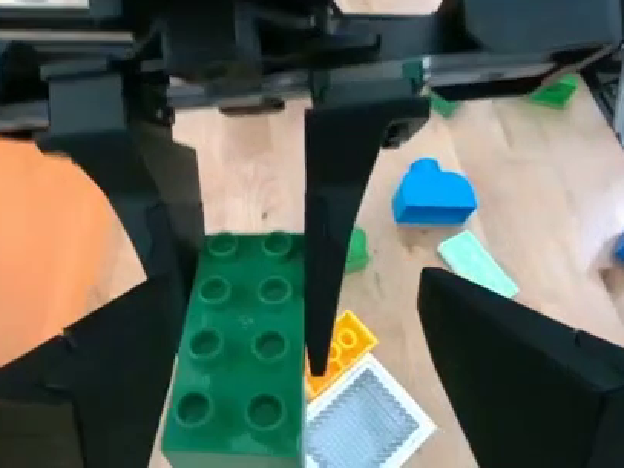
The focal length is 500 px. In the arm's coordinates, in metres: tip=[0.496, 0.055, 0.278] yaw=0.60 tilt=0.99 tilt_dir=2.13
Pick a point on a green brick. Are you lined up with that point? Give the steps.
Green brick: pixel (235, 421)
Going straight down, the gripper lands at: (285, 324)
Error right in the image ≈ -0.012 m
Error up in the image ≈ -0.023 m
Image right, in the arm's axes = (cos(yaw), sin(yaw)) = (cos(0.60), sin(0.60)) = (0.825, 0.565)
Image up, in the arm's axes = (-sin(yaw), cos(yaw)) = (-0.565, 0.825)
Move = error right × image right + error up × image up = -0.012 × (0.825, 0.565) + (-0.023) × (-0.565, 0.825) = (0.003, -0.026) m
Target = tip + move = (0.496, 0.055) + (0.003, -0.026) = (0.499, 0.029) m
Length of the move = √(0.003² + (-0.026)²) = 0.026 m
Lined up (within 0.02 m)? 0.026 ≥ 0.02, so no
